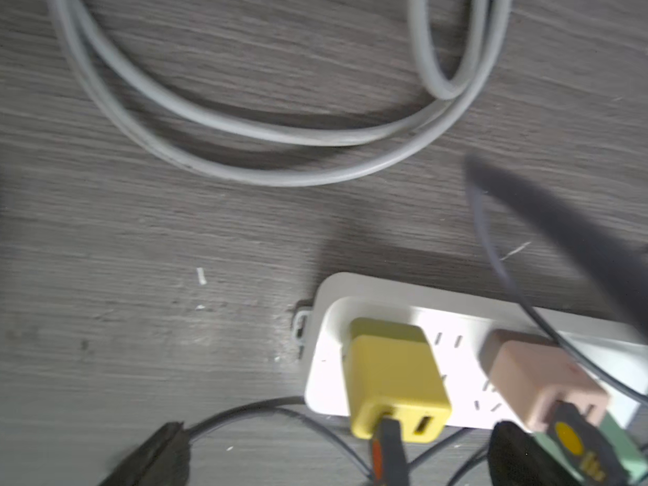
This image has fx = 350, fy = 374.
Along the tool's pointing axis, how far past the tip is the yellow charger (cm)? A rough figure will do.
=> 4 centimeters
Along the tool's pointing axis, how far past the tip is the white power strip (cm)? A rough figure will do.
=> 9 centimeters
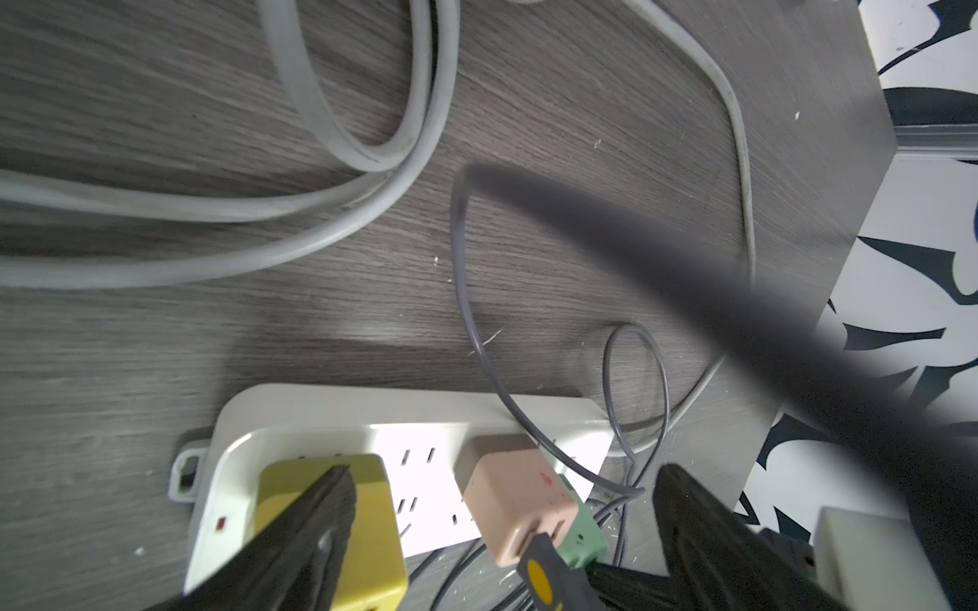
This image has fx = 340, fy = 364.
Along the tool's pointing axis, how far past the tip is the white power strip (cm)? A rough figure will do.
=> 3 centimeters
Along the tool's pointing axis, how far past the tip is the green charger near <582, 548> (cm)? A rough figure will do.
=> 4 centimeters
